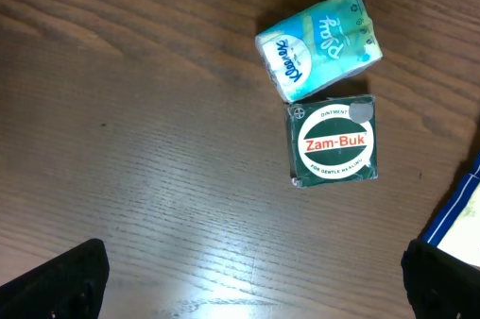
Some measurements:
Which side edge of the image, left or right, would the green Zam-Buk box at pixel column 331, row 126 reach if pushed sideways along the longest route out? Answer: left
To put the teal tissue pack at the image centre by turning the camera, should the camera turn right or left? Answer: right
